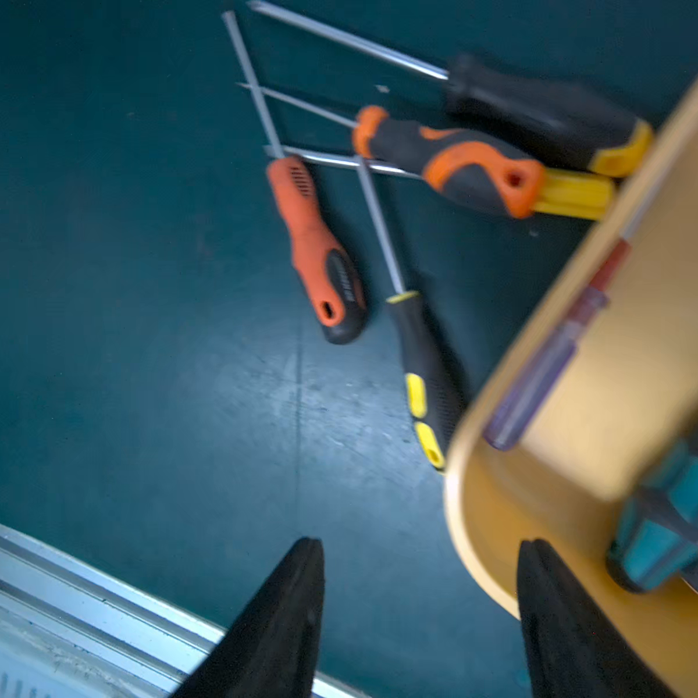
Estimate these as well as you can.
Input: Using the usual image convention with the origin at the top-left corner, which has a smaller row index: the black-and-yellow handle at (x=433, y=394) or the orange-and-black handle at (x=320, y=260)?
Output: the orange-and-black handle
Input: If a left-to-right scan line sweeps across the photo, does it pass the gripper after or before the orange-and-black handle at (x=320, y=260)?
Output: after
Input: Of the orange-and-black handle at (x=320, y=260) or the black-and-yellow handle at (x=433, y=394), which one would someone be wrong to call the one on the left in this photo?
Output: the black-and-yellow handle
